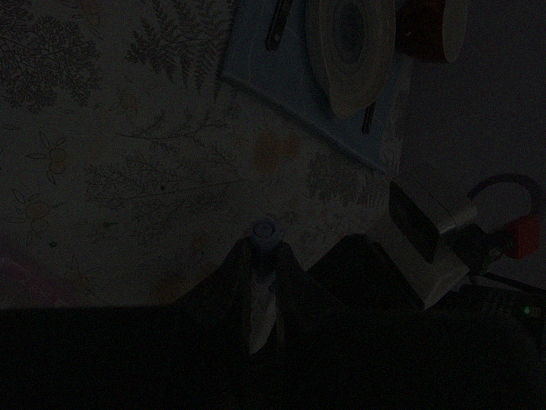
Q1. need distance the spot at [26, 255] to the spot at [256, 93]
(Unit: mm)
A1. I'd say 220 millimeters.

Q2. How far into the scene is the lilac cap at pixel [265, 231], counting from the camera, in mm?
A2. Roughly 138 millimeters from the viewpoint.

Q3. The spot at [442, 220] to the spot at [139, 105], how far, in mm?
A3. About 211 millimeters apart.

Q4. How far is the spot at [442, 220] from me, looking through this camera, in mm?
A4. Around 162 millimeters.

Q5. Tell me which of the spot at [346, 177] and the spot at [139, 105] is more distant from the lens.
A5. The more distant is the spot at [346, 177].

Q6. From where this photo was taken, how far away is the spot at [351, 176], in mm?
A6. Around 494 millimeters.

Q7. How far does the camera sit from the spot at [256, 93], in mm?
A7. 309 millimeters from the camera.

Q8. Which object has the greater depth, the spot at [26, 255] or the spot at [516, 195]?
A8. I'd go with the spot at [516, 195].

